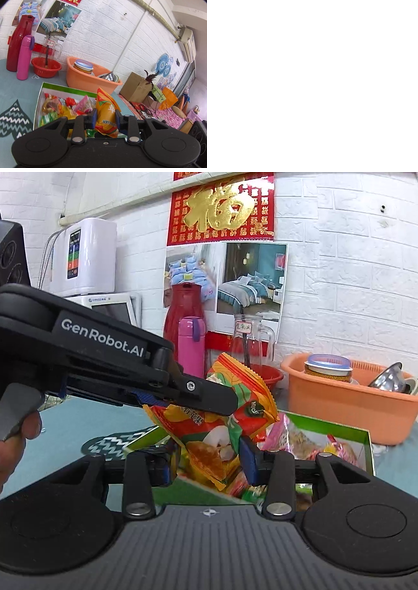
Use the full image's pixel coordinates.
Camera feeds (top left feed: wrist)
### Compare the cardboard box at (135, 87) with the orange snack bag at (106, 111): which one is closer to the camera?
The orange snack bag

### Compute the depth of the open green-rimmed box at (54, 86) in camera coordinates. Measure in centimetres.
29.5 cm

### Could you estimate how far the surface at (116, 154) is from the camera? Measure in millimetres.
47 mm

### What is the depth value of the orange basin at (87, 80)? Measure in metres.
0.411 m

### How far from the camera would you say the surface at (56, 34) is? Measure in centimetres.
41.1 cm

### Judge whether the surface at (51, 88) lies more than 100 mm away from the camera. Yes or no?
Yes

